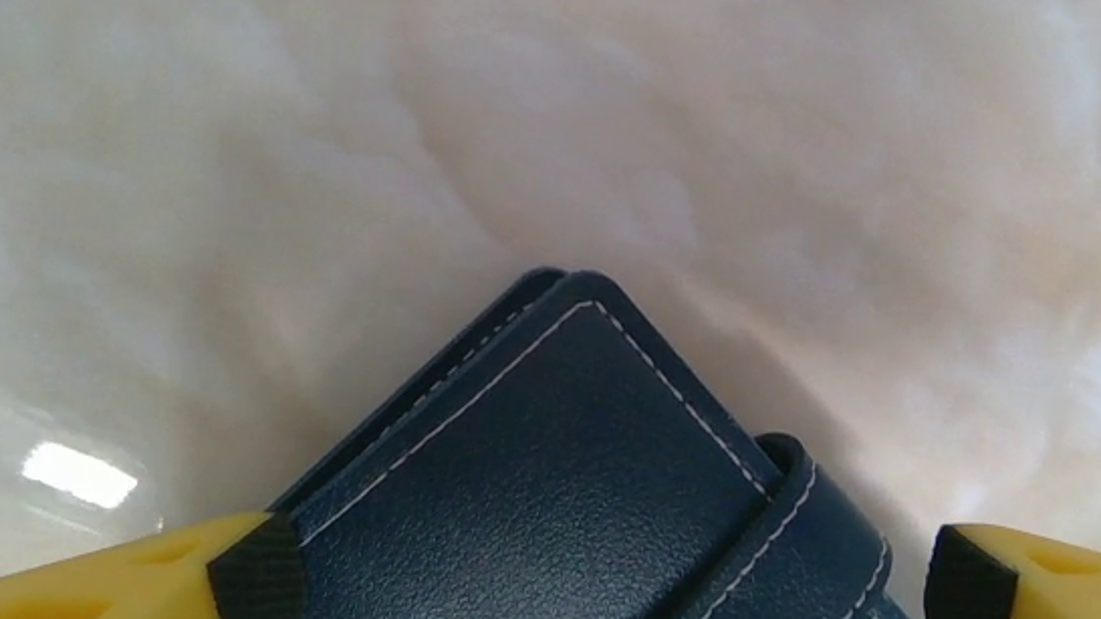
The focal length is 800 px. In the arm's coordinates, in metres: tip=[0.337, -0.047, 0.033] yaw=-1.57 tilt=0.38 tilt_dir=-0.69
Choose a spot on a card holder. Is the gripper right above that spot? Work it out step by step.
Card holder: pixel (555, 553)
Where the gripper would land: (602, 533)
Gap right in the picture: about -0.006 m
Gap up in the picture: about -0.002 m
Picture right, in the arm's axes = (cos(yaw), sin(yaw)) = (cos(-1.57), sin(-1.57)) = (0.001, -1.000)
Picture up, in the arm's axes = (-sin(yaw), cos(yaw)) = (1.000, 0.001)
Move = gap right * picture right + gap up * picture up = -0.006 * (0.001, -1.000) + (-0.002) * (1.000, 0.001) = (-0.002, 0.006) m
New position = tip + move = (0.337, -0.047) + (-0.002, 0.006) = (0.335, -0.041) m
Length of the move = sqrt((-0.002)^2 + 0.006^2) = 0.006 m
Lined up (within 0.02 m)? 0.006 < 0.02, so yes
